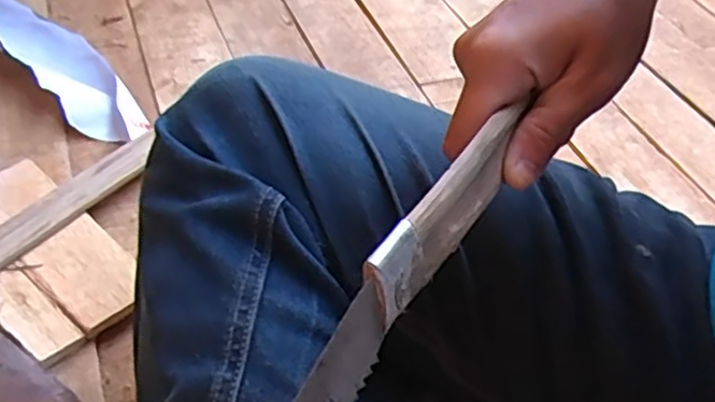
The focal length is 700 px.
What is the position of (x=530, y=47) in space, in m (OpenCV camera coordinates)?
(0.070, -0.062, 0.284)

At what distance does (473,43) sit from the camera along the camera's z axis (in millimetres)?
298

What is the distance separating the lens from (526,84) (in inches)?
11.28

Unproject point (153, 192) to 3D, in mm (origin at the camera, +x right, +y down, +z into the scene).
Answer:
(-109, -4, 370)

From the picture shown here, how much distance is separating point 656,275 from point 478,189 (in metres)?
0.123

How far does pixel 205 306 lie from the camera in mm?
315

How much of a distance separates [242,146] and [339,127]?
50mm

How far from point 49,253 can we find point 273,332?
0.276 m

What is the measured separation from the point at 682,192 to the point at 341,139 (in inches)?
17.94

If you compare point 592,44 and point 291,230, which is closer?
point 592,44

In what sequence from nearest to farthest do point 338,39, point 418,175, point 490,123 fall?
point 490,123 < point 418,175 < point 338,39

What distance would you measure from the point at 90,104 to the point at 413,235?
0.489 meters

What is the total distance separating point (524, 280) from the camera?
0.333 m

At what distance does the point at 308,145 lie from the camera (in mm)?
348

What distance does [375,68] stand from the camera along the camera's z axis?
772mm

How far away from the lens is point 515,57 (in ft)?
0.933

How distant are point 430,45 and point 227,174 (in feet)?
1.717

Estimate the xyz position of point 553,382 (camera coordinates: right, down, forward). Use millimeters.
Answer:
(86, 80, 315)

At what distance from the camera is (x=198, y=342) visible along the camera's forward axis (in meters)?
0.311

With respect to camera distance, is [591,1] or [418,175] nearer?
[591,1]

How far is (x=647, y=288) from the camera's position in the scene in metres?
0.338

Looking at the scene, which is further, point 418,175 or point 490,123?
point 418,175

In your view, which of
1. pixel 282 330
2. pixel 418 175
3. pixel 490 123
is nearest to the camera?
pixel 490 123
